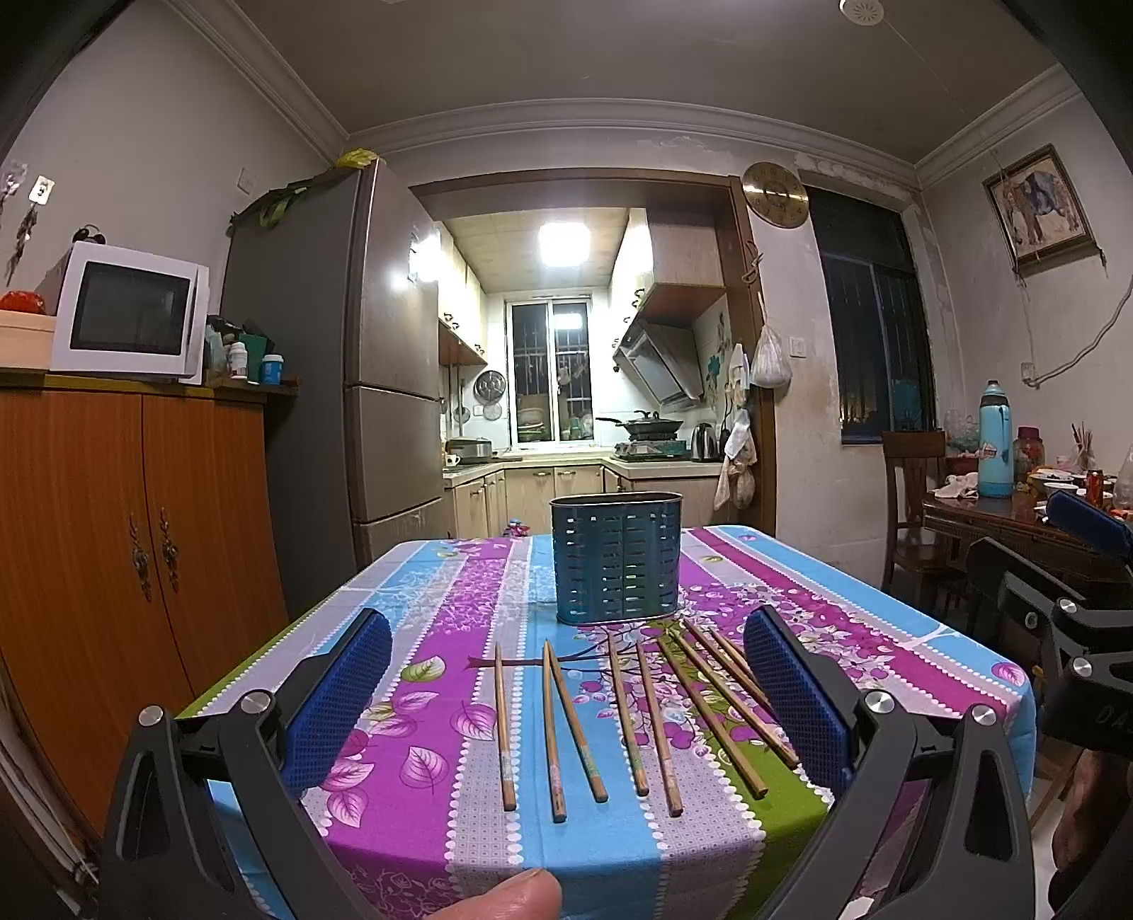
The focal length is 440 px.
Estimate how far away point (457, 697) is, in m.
0.335
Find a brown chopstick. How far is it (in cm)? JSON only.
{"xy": [729, 745], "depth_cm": 24.3}
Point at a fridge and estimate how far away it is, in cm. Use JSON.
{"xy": [328, 282], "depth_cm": 96.8}
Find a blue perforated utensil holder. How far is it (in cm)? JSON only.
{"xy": [615, 544], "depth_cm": 46.8}
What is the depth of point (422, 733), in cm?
28.0
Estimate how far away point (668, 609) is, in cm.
48.9
